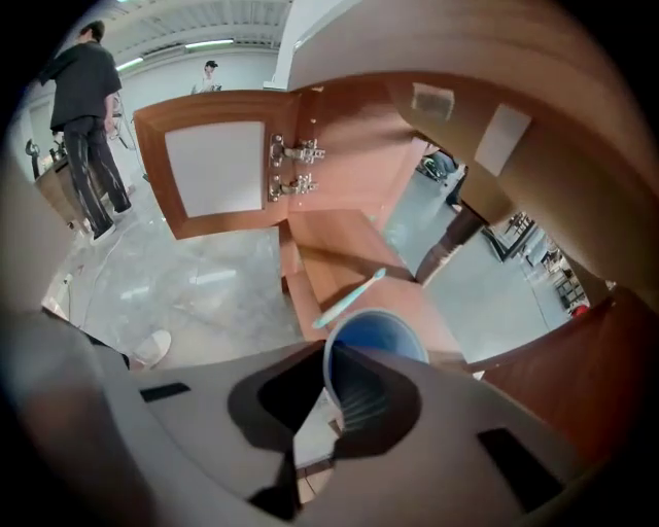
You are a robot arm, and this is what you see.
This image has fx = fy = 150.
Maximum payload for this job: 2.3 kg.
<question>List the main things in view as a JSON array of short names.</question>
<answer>["wooden cabinet", "open cabinet door", "metal hinges", "toothbrush", "cup", "gripper jaws", "person in dark clothes", "person in a cap", "grey floor", "ceiling lights"]</answer>
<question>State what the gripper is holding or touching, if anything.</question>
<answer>The gripper is holding a blue cup between its dark jaws.</answer>
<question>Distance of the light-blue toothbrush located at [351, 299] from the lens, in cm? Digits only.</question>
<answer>25.7</answer>
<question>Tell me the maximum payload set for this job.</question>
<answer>The maximum payload for this job is 2.3 kg.</answer>
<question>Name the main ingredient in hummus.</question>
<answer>Chickpeas</answer>
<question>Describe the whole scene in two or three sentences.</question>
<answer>A wide-angle view shows a reddish-brown wooden cabinet with an open door, with a light-blue toothbrush and a blue cup near the gripper's dark jaws. Beyond it is a bright indoor space with a shiny grey floor and ceiling lights. A person in dark clothes stands with their back to the camera at the left, and another person in a dark cap is farther back.</answer>
